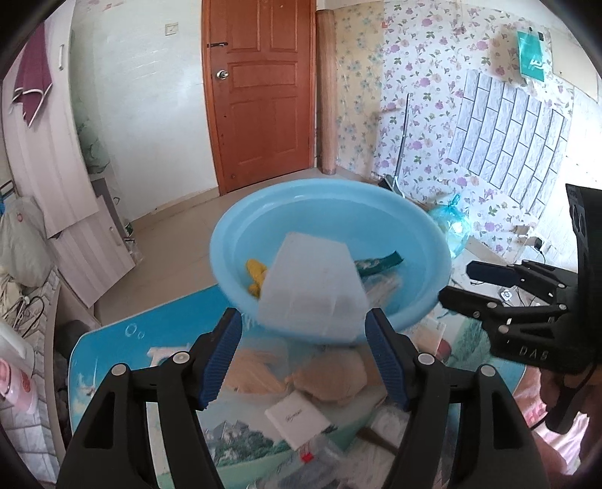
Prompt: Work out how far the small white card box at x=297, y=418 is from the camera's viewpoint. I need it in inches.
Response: Around 5.9 in.

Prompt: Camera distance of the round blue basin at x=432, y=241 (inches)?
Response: Maybe 8.7 in.

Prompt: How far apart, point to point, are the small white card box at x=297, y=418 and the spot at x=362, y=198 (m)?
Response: 0.279 m or so.

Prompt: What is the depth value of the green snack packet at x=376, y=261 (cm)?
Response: That's 26.6 cm.

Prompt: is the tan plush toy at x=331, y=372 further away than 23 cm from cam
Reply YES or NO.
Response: NO

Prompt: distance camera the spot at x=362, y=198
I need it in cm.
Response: Roughly 31.3 cm from the viewpoint.

